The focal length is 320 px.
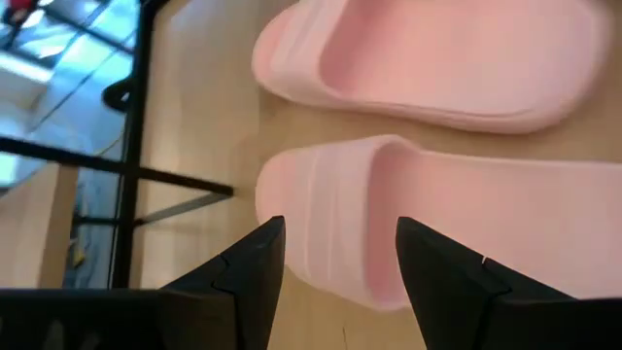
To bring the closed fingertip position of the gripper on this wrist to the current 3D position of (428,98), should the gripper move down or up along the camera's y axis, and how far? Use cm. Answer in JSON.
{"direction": "up", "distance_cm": 7.4}

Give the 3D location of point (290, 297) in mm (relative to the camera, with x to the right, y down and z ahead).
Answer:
(-19, 96, 253)

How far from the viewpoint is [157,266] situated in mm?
367

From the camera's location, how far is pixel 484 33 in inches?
8.24

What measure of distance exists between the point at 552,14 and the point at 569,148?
0.085 metres

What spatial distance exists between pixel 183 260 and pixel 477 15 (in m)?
0.350

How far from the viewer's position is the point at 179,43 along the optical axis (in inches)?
18.34

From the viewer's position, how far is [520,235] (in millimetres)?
174

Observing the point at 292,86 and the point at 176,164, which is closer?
the point at 292,86

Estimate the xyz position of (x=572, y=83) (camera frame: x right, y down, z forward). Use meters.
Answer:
(0.145, -0.053, 0.175)

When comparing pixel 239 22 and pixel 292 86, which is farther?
pixel 239 22

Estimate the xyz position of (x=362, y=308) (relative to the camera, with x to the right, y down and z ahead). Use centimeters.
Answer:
(3.3, 9.1, 21.8)

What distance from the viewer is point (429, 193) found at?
207 mm

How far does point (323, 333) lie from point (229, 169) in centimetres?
18.7

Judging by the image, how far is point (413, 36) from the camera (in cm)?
24.0

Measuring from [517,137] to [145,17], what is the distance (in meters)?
0.592

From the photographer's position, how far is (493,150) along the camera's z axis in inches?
7.58

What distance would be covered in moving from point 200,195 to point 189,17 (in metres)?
0.289

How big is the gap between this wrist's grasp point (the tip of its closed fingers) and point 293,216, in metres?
0.110

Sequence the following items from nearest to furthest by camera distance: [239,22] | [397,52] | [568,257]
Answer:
[568,257] < [397,52] < [239,22]

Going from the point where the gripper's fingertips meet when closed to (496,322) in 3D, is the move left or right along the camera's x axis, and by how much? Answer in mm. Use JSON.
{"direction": "right", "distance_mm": 23}

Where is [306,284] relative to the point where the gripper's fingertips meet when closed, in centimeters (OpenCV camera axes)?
(-1.6, 6.4, 13.7)

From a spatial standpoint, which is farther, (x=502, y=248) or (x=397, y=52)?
(x=397, y=52)

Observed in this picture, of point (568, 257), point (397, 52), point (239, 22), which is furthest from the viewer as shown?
point (239, 22)

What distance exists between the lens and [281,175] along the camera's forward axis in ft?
0.762

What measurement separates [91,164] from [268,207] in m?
0.126

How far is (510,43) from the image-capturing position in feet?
0.650
